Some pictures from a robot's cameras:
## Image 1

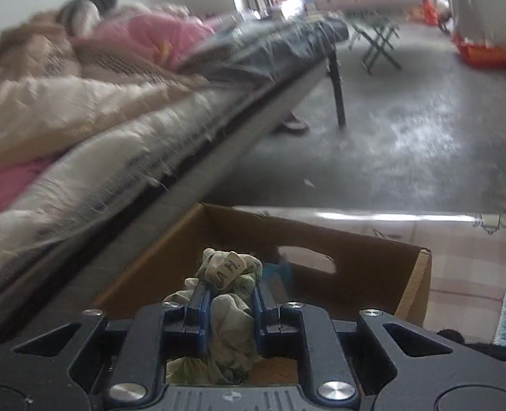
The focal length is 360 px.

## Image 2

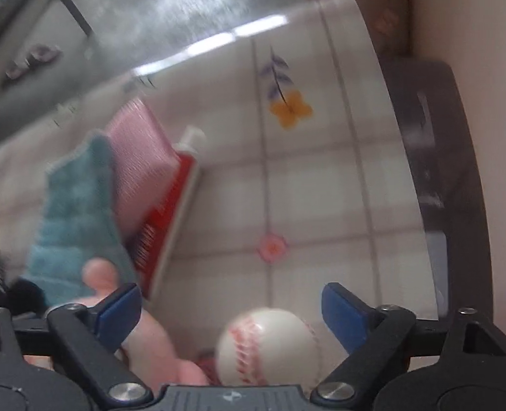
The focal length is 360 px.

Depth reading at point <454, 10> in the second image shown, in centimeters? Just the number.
43.1

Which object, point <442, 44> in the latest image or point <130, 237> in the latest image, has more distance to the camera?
point <442, 44> in the latest image

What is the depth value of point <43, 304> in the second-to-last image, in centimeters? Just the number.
58.7

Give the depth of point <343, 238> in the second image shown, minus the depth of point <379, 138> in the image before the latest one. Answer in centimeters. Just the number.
-117.4

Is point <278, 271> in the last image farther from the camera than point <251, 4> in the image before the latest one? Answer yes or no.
no

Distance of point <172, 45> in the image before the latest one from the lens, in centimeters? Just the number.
95.6

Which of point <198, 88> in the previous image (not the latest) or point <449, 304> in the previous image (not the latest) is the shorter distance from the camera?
point <449, 304> in the previous image (not the latest)

